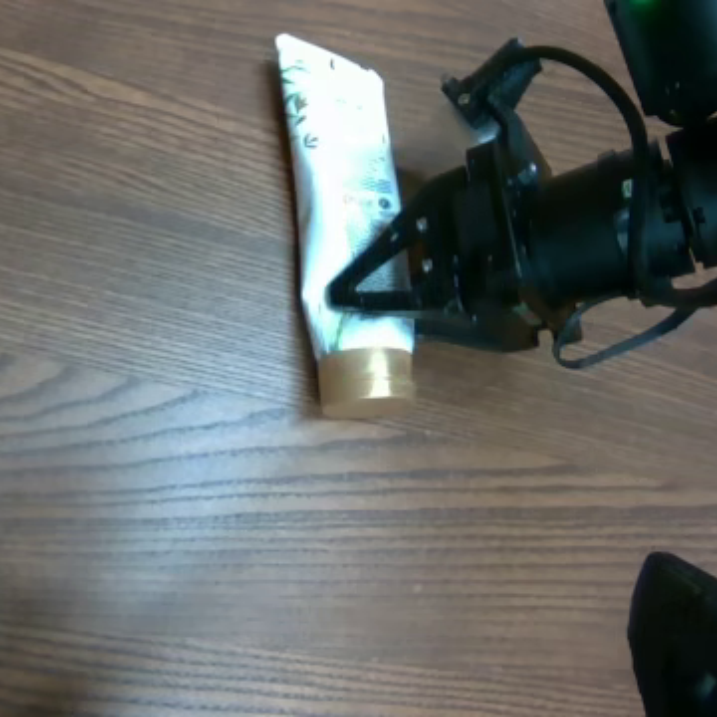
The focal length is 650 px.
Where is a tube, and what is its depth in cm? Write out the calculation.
Position in the image: (333, 90)
Opposite edges: (329, 51), (368, 416)
Size in pixels = √((368 − 329)² + (416 − 51)²) = 367 px
Actual size ≈ 20.6 cm
Depth = focal length × actual size ÷ size in pixels = 650 × 20.6 ÷ 367 = 36.5 cm
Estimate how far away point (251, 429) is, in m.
0.335
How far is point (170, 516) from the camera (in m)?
0.317
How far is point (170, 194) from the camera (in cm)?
35.0
